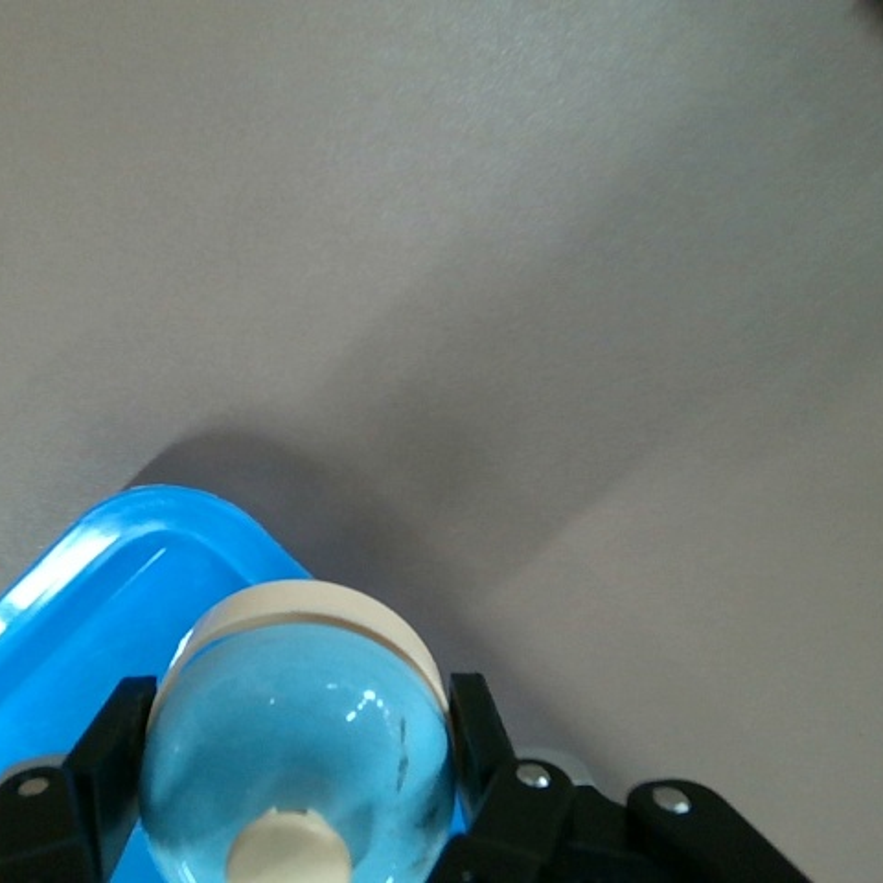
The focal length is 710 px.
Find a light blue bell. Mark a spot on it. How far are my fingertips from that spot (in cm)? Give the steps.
Where the fingertips would meet: at (301, 703), depth: about 16.4 cm
Light blue bell: at (309, 710), depth: about 11.5 cm
Forward = object depth - fingertip depth = 11.5 - 16.4 = -4.9 cm
Right of the fingertips: about 0.5 cm
Down from the fingertips: about -1.7 cm
Total distance = sqrt(forward^2 + right^2 + down^2) = sqrt((-4.9)^2 + 0.5^2 + (-1.7)^2) = 5.2 cm
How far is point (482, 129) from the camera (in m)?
0.209
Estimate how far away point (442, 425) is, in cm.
22.6
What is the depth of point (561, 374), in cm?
22.3
